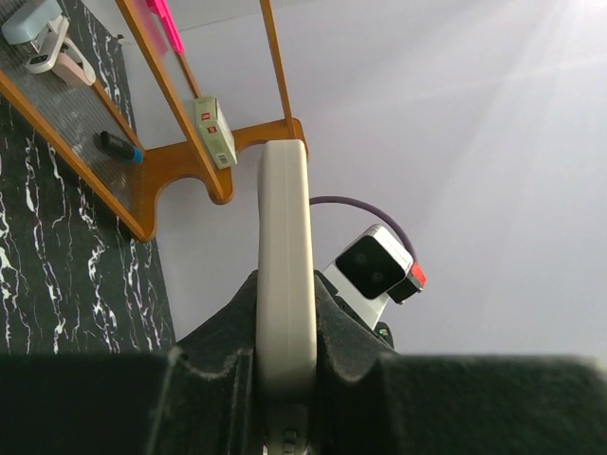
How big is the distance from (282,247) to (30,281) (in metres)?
0.407

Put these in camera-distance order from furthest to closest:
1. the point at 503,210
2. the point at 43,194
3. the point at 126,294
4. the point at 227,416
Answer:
the point at 503,210
the point at 126,294
the point at 43,194
the point at 227,416

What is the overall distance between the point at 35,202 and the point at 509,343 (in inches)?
31.32

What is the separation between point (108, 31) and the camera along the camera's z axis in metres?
0.738

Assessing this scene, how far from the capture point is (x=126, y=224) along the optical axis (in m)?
0.605

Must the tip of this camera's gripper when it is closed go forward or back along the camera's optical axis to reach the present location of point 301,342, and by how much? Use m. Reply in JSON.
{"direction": "back", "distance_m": 0.065}

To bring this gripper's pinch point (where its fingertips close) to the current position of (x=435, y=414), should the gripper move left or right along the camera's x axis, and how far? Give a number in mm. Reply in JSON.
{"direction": "right", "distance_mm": 17}

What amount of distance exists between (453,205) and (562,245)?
0.705 ft

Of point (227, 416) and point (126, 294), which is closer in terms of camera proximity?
point (227, 416)

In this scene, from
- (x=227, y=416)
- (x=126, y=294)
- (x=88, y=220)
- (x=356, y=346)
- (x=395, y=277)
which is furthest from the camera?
(x=126, y=294)

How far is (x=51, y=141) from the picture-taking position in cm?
44.8

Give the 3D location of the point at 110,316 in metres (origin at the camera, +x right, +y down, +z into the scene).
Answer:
(-0.258, 0.119, 0.537)

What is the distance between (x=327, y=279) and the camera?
307 mm

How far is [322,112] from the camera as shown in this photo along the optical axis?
81.3 centimetres

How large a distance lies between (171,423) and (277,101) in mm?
823

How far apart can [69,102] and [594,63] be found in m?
0.920

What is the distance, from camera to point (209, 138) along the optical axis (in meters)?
0.614

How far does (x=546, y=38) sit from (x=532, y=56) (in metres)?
0.046

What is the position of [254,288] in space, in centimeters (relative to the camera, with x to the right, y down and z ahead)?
(-1.4, 1.8, 12.0)

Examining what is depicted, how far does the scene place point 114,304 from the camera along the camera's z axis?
556 millimetres

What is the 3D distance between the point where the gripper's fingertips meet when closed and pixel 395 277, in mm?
161

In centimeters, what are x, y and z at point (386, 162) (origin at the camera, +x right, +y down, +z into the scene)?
(16.0, -12.6, 80.1)

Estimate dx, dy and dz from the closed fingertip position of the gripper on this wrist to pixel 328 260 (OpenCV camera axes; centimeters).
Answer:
(5.4, 4.4, 64.3)

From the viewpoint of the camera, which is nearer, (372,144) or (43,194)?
(43,194)

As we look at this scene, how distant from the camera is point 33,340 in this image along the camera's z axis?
38.3 centimetres

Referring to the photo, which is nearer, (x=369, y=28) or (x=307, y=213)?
(x=307, y=213)

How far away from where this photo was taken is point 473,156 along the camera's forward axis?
0.794m
